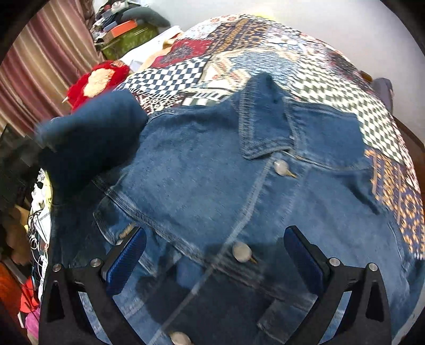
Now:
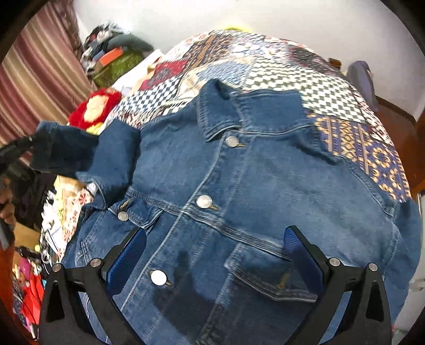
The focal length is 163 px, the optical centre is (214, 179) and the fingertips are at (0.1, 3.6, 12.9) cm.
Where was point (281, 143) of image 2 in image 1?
[335, 181]
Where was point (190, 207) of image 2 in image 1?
[224, 262]
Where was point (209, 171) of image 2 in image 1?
[250, 207]
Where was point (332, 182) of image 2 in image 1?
[373, 236]
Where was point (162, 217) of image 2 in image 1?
[182, 264]
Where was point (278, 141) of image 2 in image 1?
[332, 177]
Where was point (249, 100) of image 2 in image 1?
[305, 113]
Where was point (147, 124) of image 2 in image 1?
[162, 114]
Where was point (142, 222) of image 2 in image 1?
[152, 265]
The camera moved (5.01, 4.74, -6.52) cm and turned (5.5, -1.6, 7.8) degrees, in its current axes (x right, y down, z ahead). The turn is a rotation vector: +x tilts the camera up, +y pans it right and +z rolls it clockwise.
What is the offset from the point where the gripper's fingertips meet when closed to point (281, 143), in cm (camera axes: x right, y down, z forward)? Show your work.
Same point in image 1: (335, 181)
Lens distortion: too large to triangulate
Depth ≈ 21.0 cm
Right of the camera ≈ 9.4 cm
Down from the camera ≈ -5.0 cm
From the fingertips = (right, down, depth) − fingertips = (9.4, -5.0, 21.0) − (0.1, 3.6, 12.9) = (9.3, -8.6, 8.1) cm
Would the fingertips close on that exact spot? no
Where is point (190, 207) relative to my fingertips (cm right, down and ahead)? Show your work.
Same point in image 1: (224, 262)
Lens distortion: small
Corrected for the turn = (224, 262) rotated by (-5.5, 1.6, -7.8) degrees = (242, 280)
Disparity in y = 280 − 207 = 73 px
Pixels from centre = 280 − 179 = 101 px
Depth = (focal length × move down − pixels from centre × move ahead) ÷ disparity = (163 × 4.74 − 101 × (-6.52)) ÷ 73 = (772.62 − (-658.52)) ÷ 73 = 1431.14 ÷ 73 = 19.6 cm
Right of the camera ≈ -3.0 cm
Down from the camera ≈ 3.5 cm
From the fingertips = (right, down, depth) − fingertips = (-3.0, 3.5, 19.6) − (0.1, 3.6, 12.9) = (-3.1, -0.1, 6.7) cm
Would the fingertips close on that exact spot? no
